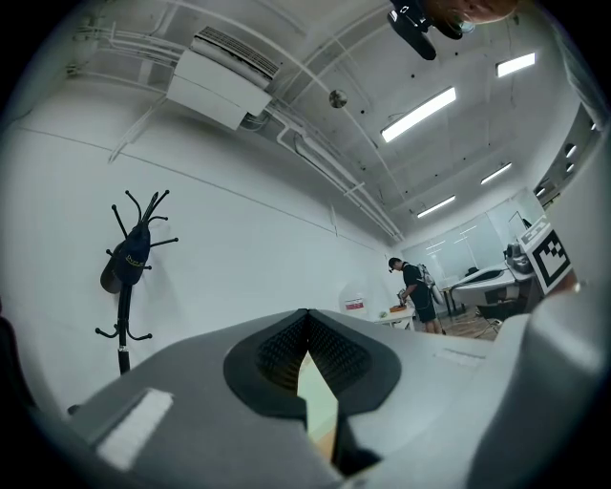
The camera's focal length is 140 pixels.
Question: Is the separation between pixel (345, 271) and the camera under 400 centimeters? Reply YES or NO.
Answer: YES

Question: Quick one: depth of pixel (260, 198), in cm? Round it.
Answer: 134 centimeters

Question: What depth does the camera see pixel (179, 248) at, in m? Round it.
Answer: 0.70 meters

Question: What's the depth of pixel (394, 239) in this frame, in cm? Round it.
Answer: 414 centimeters

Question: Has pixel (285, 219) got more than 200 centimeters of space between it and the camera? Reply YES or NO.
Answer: NO

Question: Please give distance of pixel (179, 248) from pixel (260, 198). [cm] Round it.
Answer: 85 centimeters

